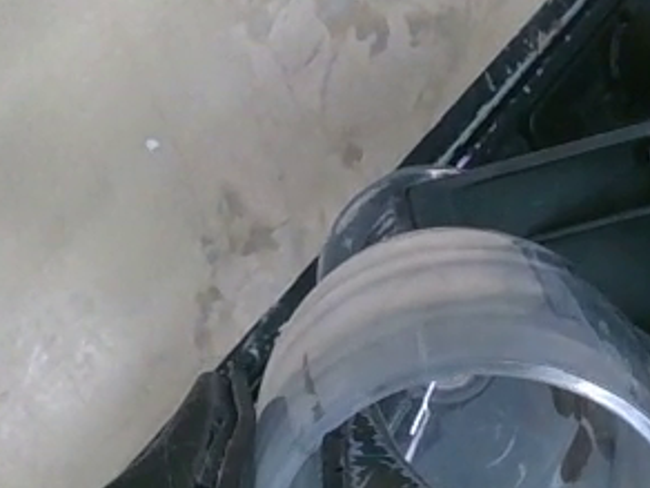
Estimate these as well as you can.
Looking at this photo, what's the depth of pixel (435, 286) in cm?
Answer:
~13.4 cm.
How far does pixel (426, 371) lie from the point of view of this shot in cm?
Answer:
~11.7 cm.
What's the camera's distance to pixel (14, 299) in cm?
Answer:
~39.5 cm.
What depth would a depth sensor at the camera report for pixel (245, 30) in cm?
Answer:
~45.1 cm.
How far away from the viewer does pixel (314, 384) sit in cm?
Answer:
~12.1 cm.
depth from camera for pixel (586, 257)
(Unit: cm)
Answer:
~27.3 cm.
